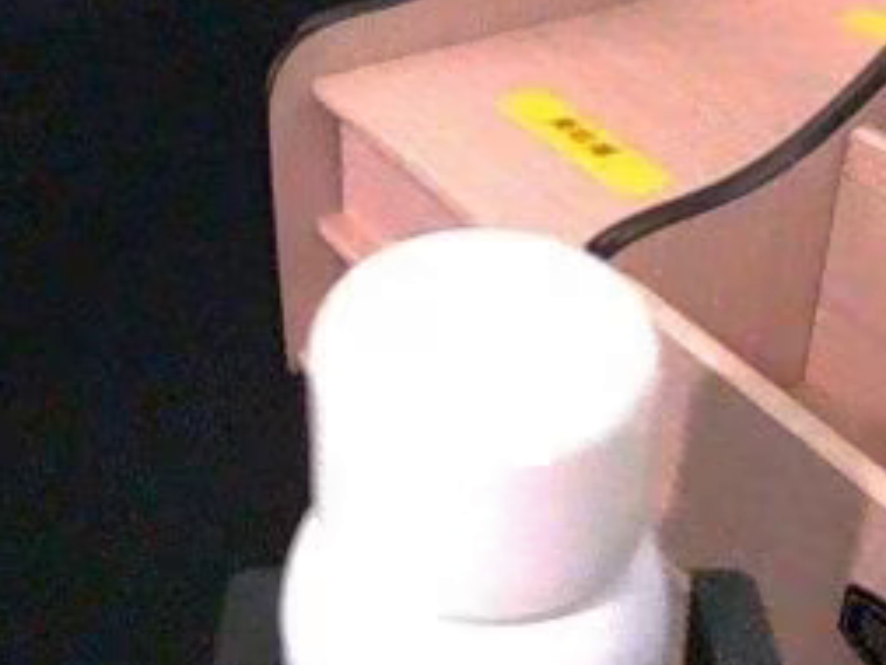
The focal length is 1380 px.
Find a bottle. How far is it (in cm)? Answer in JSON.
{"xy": [474, 586], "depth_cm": 12.5}
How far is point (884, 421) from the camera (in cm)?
27.0
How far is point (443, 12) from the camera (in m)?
0.337
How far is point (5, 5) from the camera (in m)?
0.575
